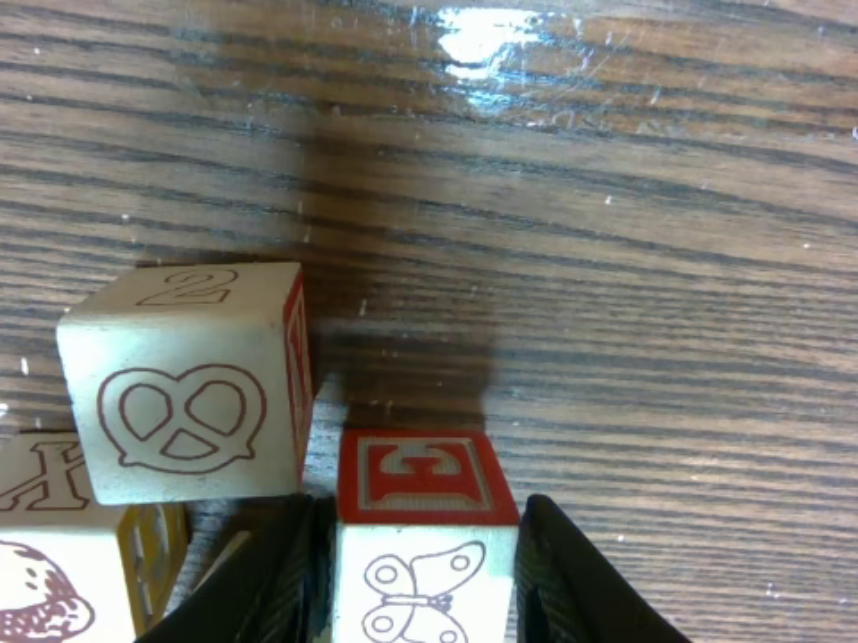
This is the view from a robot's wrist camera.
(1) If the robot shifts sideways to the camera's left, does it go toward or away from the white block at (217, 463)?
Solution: toward
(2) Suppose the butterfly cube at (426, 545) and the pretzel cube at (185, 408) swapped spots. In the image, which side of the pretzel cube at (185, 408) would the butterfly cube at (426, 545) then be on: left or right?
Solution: left
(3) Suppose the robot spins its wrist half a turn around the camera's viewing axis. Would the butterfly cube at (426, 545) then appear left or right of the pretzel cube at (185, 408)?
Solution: left
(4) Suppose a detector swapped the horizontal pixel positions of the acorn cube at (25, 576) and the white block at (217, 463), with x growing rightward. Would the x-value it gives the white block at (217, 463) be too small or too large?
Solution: too small
